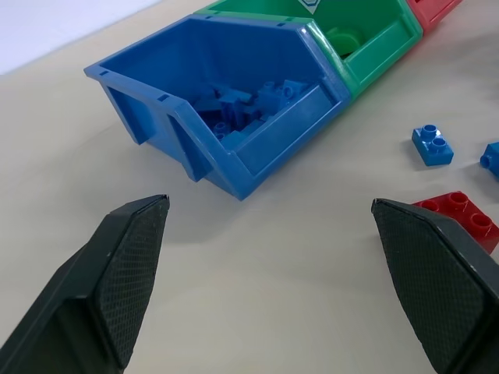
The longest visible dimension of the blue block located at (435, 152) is 3.1 cm.
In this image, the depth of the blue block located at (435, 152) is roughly 21.3 cm.
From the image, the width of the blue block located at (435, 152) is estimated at 2.0 cm.
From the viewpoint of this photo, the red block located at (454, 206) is 16.7 cm away.
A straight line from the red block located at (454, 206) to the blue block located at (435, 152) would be 6.1 cm long.
